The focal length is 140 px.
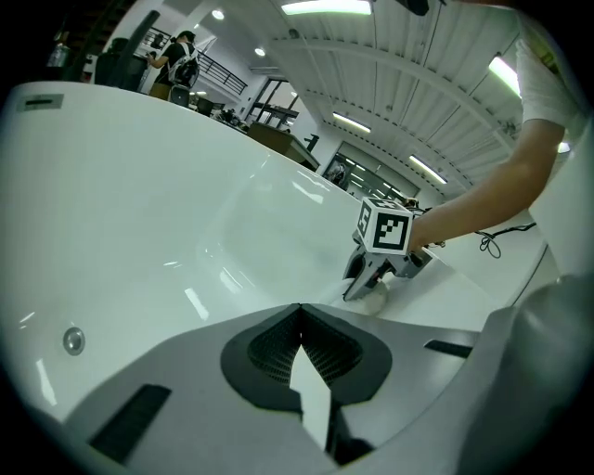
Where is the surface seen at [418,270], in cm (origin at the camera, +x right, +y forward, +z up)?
(22.9, 21.7, -6.3)

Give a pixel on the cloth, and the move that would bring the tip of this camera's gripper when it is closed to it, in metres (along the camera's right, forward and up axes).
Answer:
(377, 298), offset (0.146, 0.130, -0.065)

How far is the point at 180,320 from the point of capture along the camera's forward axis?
27.4cm

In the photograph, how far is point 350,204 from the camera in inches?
17.94

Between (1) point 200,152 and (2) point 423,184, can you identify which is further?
(2) point 423,184

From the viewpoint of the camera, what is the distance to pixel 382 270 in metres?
0.219

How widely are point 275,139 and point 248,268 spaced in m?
0.977

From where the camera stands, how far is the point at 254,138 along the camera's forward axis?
100.3 cm

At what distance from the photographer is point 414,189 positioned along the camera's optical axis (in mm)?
4125

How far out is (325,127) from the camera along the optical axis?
476.9 cm

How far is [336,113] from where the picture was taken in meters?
3.121

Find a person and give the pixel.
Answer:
(182, 57)

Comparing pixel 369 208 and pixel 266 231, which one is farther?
pixel 266 231

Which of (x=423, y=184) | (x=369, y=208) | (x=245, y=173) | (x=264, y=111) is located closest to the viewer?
(x=369, y=208)

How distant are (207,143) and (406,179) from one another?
19.681 feet

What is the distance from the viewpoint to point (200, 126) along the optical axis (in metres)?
0.276

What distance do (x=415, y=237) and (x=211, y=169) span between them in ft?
1.808

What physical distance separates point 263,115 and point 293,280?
28.727ft

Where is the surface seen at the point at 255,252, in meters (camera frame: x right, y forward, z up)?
(-0.159, 0.507, -0.057)
